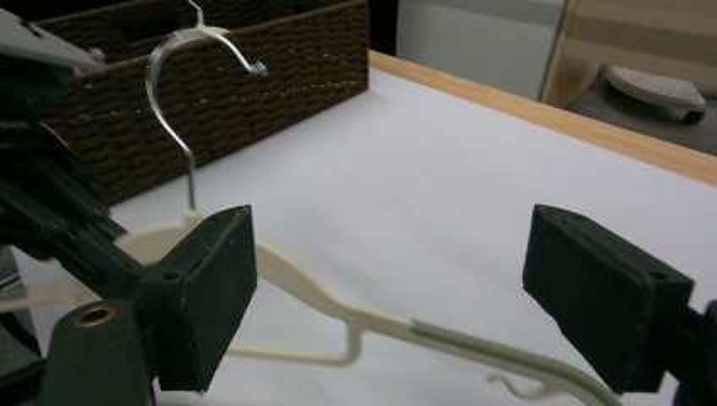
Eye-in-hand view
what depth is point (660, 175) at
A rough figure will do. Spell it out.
Thirty-five centimetres
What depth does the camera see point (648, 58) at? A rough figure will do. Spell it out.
One hundred fifteen centimetres
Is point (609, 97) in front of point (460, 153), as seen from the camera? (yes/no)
No
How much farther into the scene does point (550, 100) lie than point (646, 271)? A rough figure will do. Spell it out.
One hundred thirty-eight centimetres
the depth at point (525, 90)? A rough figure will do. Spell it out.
One hundred forty-five centimetres
